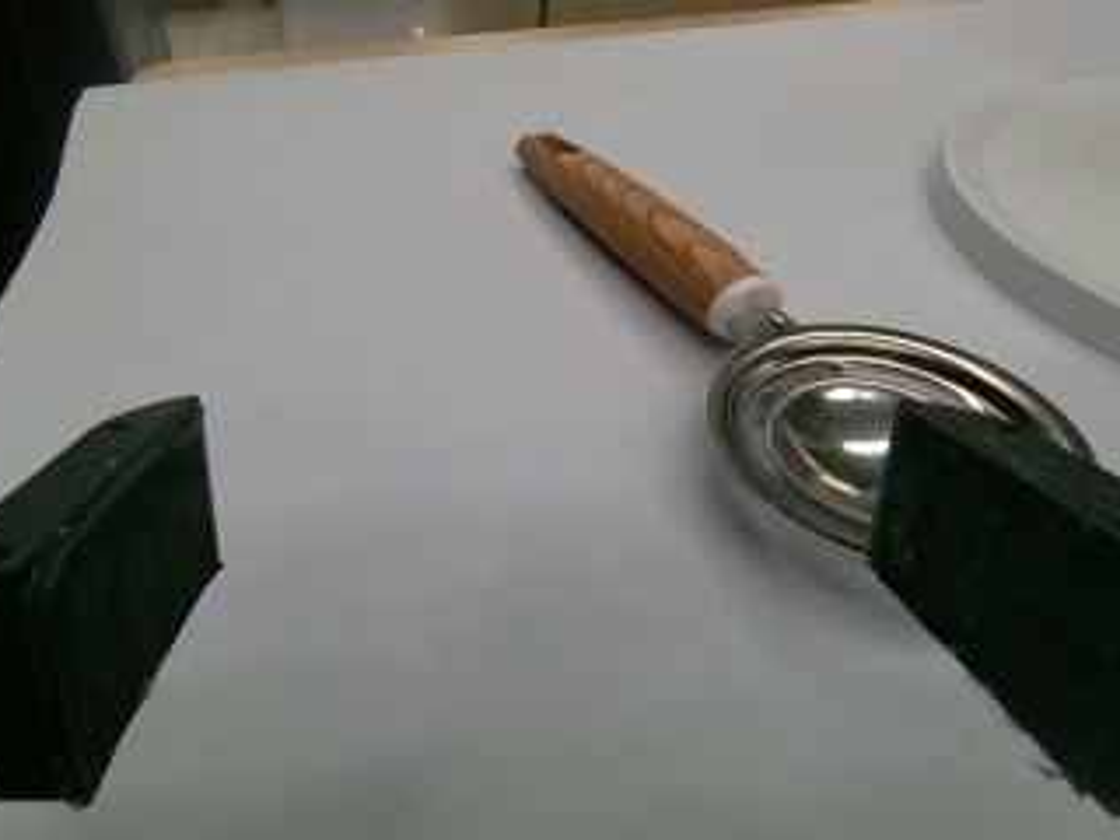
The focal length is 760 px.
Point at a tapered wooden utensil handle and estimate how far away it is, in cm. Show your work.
Pixel: (684, 260)
Edges: (622, 257), (667, 203)
Apparent size = √((667 - 622)² + (257 - 203)²) = 70 px
Physical size ≈ 1.9 cm
Distance from the camera = focal length · physical size / apparent size = 760 · 1.9 / 70 = 20.6 cm
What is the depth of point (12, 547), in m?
0.065
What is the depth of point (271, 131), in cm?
30.9
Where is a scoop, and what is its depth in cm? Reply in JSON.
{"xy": [806, 386], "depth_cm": 16.5}
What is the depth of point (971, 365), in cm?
16.8
